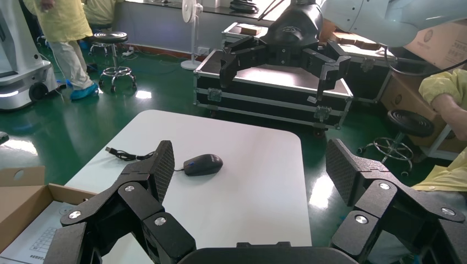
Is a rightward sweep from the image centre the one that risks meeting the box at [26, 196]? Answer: no
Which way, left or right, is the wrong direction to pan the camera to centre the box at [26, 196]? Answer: right
